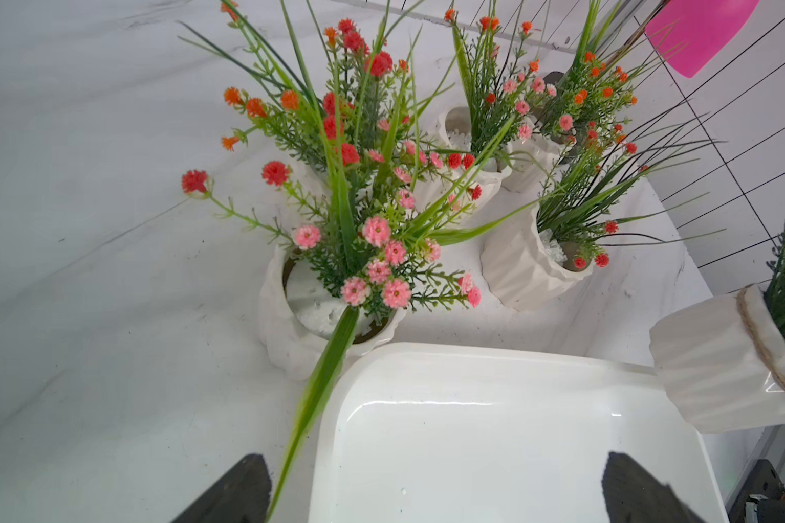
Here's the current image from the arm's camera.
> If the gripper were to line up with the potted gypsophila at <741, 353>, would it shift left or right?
From what I can see, right.
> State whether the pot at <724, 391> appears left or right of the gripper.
Should be right.
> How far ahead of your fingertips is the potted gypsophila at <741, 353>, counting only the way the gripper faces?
The potted gypsophila at <741, 353>: 12.4 cm.
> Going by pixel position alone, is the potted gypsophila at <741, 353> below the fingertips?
No.
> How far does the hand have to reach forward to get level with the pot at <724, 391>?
About 12.0 cm.
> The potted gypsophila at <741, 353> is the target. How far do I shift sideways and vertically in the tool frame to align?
The gripper should go 21.3 cm right and 6.3 cm down.
